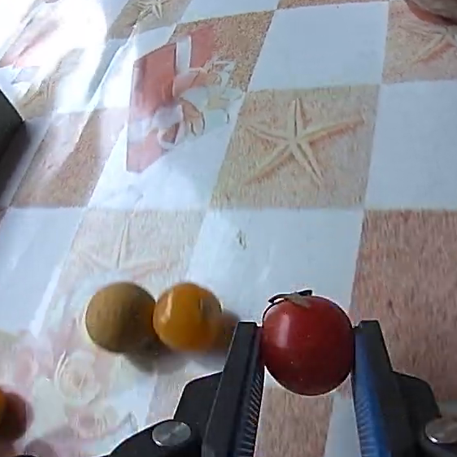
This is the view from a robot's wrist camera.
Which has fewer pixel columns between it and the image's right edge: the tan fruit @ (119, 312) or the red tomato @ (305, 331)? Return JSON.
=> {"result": "the red tomato"}
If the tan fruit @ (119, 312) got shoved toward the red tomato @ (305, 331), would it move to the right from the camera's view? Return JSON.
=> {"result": "yes"}
